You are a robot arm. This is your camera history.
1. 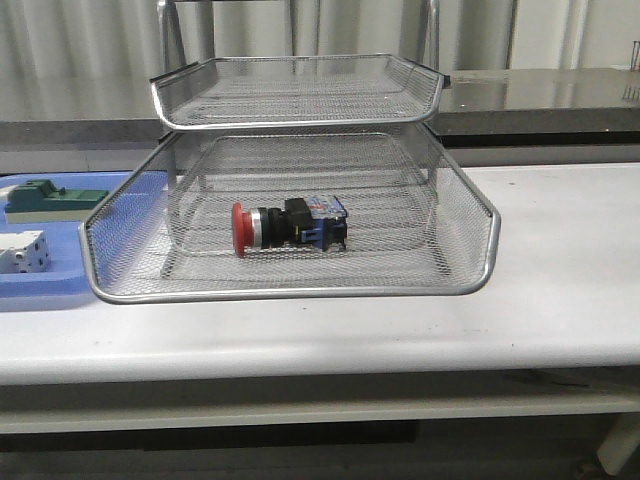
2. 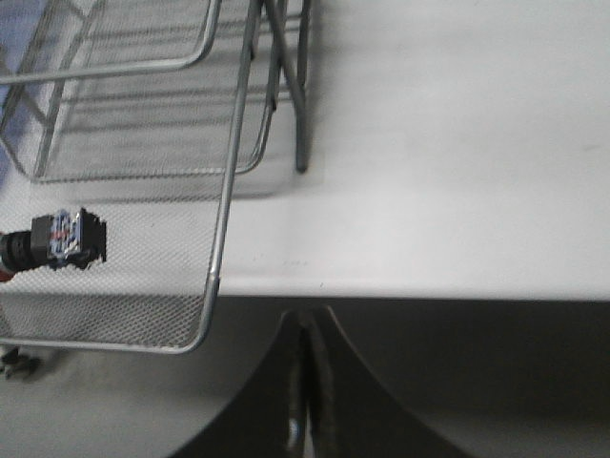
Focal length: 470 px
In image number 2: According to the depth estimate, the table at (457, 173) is 0.400 meters from the camera.
